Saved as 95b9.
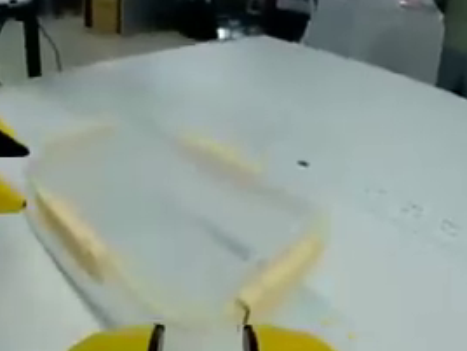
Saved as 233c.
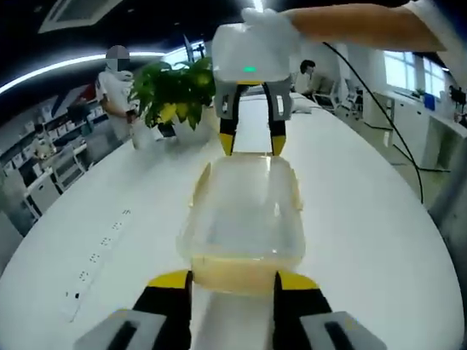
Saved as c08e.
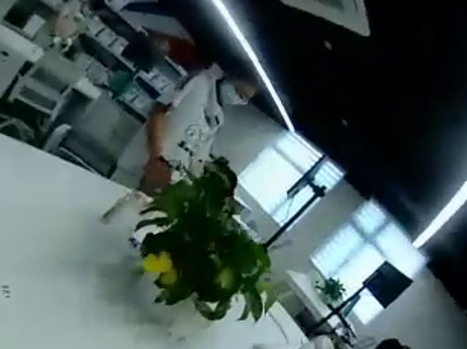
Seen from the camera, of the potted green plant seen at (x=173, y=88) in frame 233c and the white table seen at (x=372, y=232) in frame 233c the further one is the potted green plant.
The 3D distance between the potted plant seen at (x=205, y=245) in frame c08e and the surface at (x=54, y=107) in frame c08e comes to 2.73 metres.
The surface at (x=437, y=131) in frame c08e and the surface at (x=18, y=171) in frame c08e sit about 3.12 metres from each other.
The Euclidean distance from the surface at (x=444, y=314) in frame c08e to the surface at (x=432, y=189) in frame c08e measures 2.28 metres.
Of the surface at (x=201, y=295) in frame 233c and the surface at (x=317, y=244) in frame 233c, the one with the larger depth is the surface at (x=317, y=244) in frame 233c.
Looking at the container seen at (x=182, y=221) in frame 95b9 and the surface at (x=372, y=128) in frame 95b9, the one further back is the surface at (x=372, y=128) in frame 95b9.
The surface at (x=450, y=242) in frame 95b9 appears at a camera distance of 0.29 metres.
